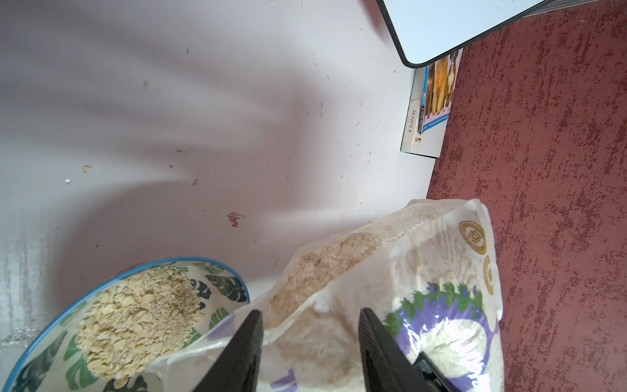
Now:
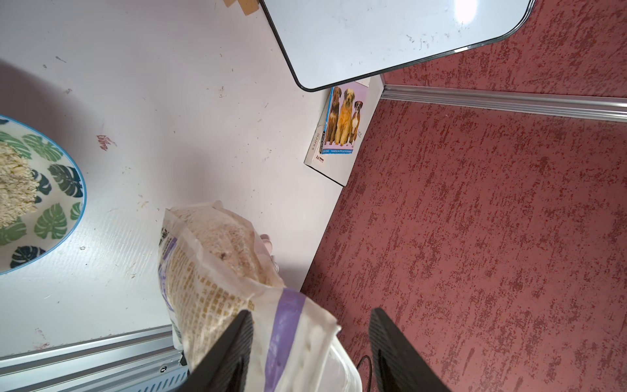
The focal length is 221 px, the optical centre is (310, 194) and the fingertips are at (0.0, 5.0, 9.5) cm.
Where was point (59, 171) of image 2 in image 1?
[219, 279]
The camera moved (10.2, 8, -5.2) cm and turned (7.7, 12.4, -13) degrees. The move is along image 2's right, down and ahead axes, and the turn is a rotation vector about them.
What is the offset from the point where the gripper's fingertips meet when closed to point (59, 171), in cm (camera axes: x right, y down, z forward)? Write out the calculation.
In image 1: (219, 279)
Lens distortion: small
With the camera's turn undone = (219, 279) rotated by (-7.7, -12.4, 13) degrees = (123, 296)
Shift in y = 296 - 171 = 125 px
Pixels from centre = 296 - 194 = 102 px
Depth = (focal length * move down - pixels from centre * move ahead) / shift = (221 * 8 - 102 * (-5.2)) / 125 = (1768 - (-530.4)) / 125 = 2298.4 / 125 = 18.4 cm
Right of the camera: about -21.1 cm
Down from the camera: about -1.9 cm
Offset = (right, down, depth) - fingertips = (-21.1, -1.9, 18.4) - (0.0, 5.0, 9.5) = (-21.1, -6.9, 8.9) cm
Would the fingertips close on that exact spot? no
